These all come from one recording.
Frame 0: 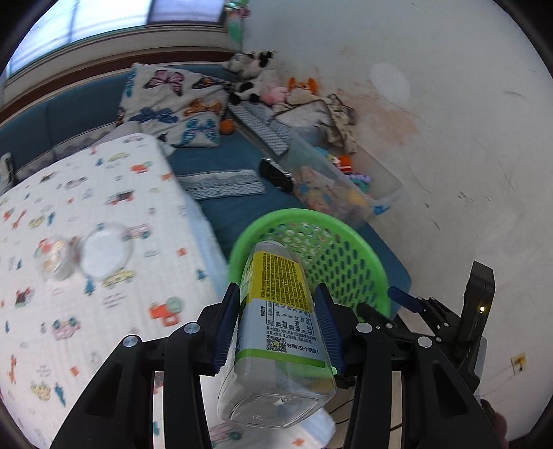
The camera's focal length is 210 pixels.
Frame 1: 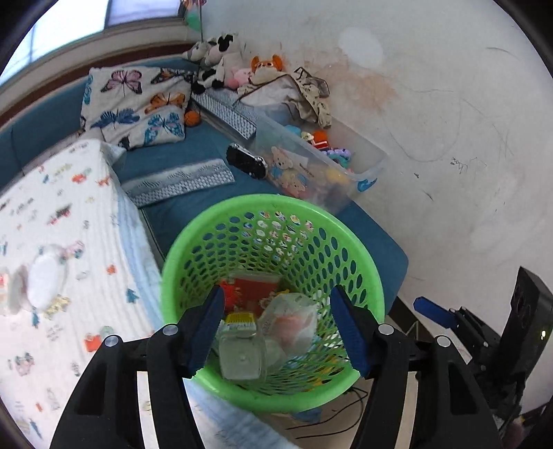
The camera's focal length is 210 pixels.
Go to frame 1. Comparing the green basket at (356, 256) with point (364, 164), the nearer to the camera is the green basket at (356, 256).
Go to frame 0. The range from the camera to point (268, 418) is 69 millimetres.
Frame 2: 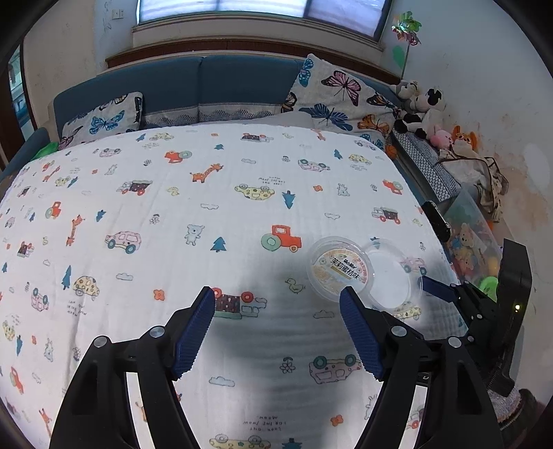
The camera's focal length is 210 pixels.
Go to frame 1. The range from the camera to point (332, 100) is 702 millimetres.
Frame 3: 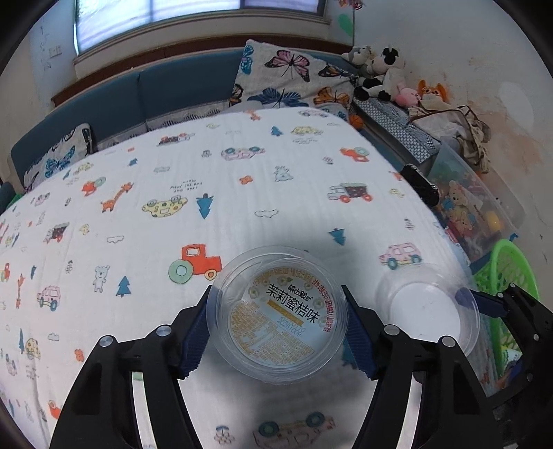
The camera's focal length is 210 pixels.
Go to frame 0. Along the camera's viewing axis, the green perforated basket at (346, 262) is 404 millimetres out.
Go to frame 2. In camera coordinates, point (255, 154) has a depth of 320 millimetres.
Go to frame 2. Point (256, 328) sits 178 millimetres from the camera.
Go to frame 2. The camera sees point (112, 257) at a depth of 187 millimetres.
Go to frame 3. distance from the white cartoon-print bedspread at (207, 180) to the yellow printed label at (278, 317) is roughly 171 millimetres
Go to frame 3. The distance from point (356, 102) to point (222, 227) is 1126 millimetres.
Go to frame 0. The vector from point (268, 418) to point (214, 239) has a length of 261 millimetres.
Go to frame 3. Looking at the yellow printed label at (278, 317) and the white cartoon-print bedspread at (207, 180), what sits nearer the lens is the yellow printed label.
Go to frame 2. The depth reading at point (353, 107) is 850 millimetres.
